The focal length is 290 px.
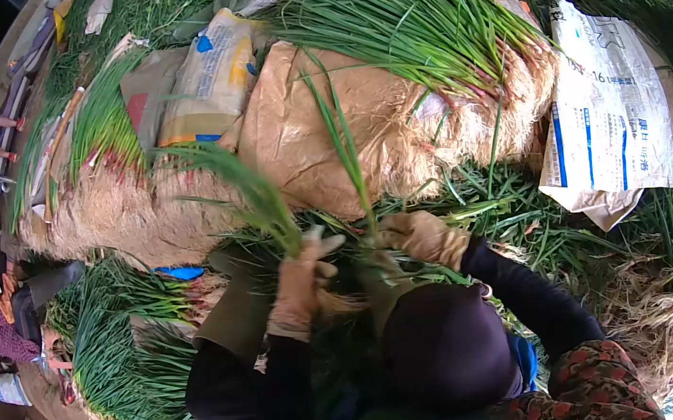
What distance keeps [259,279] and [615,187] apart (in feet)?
3.01

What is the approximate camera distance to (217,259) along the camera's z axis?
77.0 cm

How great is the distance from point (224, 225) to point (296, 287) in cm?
34.4

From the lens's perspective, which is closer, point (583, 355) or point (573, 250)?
point (583, 355)

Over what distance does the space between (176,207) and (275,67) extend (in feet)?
1.25

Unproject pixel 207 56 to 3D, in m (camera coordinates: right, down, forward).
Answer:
(-0.337, -0.378, 0.612)

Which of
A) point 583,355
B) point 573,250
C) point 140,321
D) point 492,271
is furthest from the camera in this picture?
point 140,321

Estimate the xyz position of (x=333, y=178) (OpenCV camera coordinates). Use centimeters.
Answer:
(-0.6, -6.2, 56.7)

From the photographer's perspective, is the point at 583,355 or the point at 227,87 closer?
the point at 583,355

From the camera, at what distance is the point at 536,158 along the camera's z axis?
553 mm

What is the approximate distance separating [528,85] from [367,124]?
12.95 inches

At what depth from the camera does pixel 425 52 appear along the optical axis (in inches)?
18.87

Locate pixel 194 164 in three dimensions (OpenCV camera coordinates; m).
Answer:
(-0.311, -0.098, 0.579)

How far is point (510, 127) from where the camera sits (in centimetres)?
49.1

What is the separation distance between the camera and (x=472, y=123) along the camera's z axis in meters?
0.51

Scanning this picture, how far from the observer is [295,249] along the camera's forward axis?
0.47 m

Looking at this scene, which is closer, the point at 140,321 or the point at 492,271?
the point at 492,271

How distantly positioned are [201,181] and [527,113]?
0.68 metres

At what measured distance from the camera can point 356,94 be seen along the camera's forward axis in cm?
56.2

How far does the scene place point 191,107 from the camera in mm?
573

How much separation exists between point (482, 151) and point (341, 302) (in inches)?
16.26

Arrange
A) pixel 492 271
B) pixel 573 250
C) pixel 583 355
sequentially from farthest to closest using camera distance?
pixel 573 250, pixel 492 271, pixel 583 355

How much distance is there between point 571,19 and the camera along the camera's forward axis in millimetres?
475
